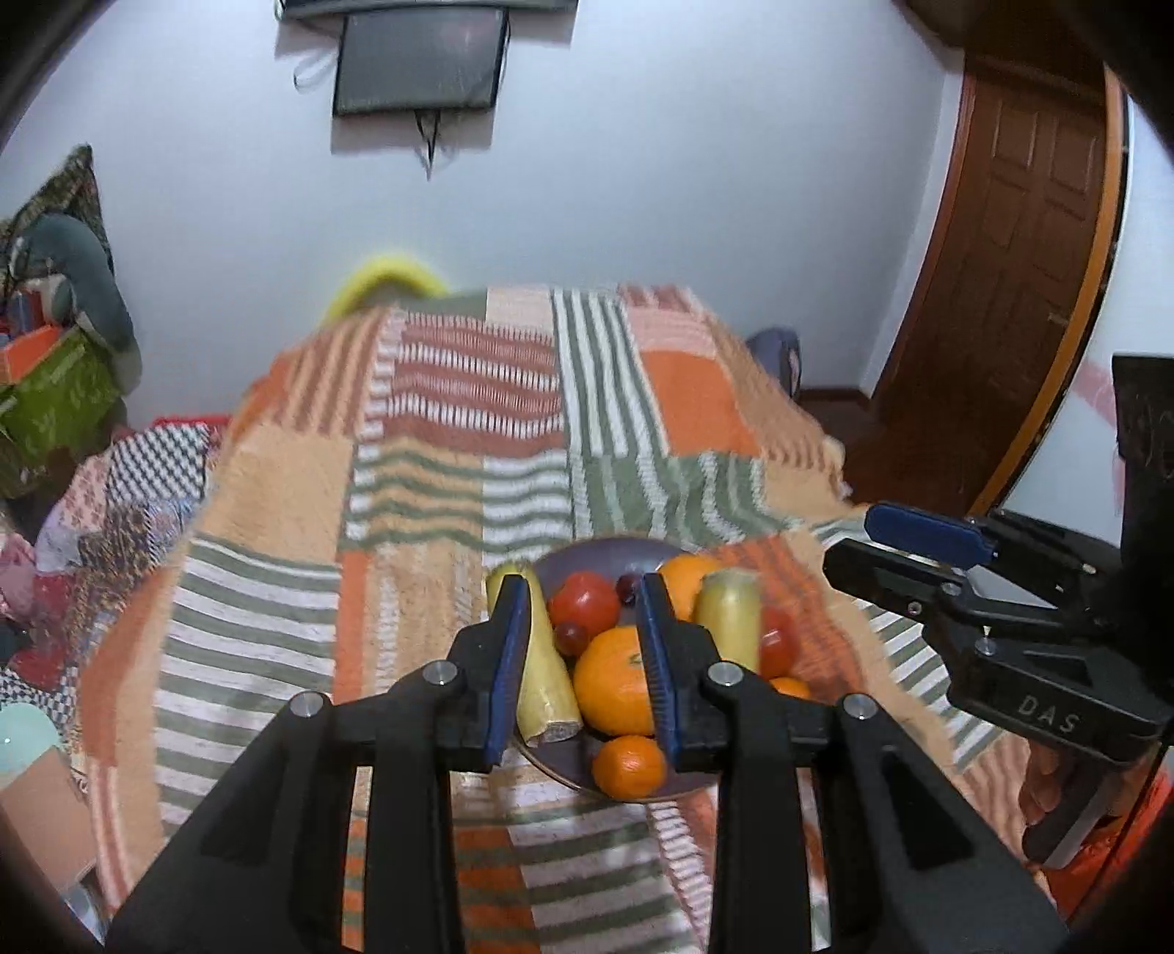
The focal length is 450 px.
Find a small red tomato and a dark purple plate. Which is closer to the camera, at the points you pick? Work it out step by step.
Small red tomato: pixel (585, 601), depth: about 26.0 cm
Dark purple plate: pixel (613, 558), depth: about 31.6 cm
Comparison: 26.0 < 31.6
Answer: small red tomato
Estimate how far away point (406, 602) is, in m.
0.274
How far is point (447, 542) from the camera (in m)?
0.302
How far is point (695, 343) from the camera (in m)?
0.579
